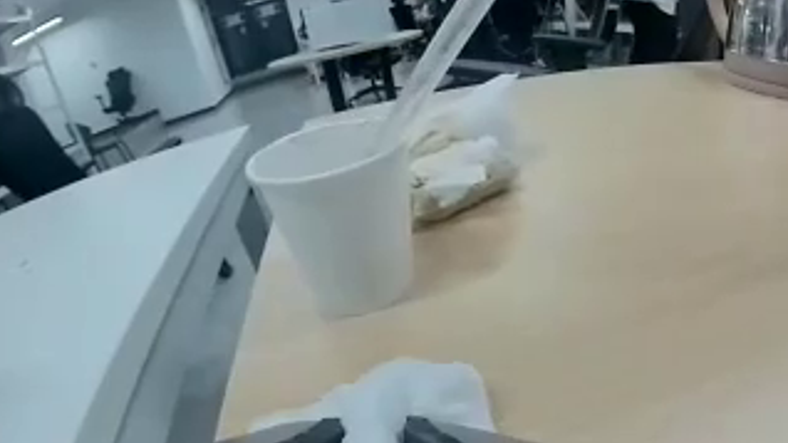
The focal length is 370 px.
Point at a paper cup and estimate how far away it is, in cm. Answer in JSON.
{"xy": [335, 199], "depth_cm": 13.4}
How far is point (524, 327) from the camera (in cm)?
14.6
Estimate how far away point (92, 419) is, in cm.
14.0
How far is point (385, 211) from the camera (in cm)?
14.5
